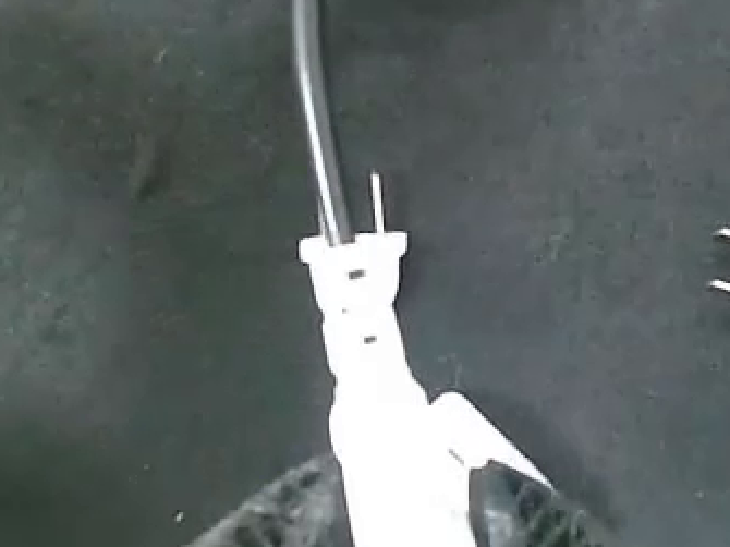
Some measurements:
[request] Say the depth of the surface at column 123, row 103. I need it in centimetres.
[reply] 23.9 centimetres.
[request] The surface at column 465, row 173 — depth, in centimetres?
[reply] 23.1 centimetres.
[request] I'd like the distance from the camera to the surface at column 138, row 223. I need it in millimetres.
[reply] 241 millimetres.
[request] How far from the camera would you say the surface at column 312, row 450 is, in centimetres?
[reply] 24.1 centimetres.
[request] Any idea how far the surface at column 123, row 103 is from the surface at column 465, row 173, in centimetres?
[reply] 8.0 centimetres.
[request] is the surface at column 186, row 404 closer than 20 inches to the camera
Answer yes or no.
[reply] Yes.
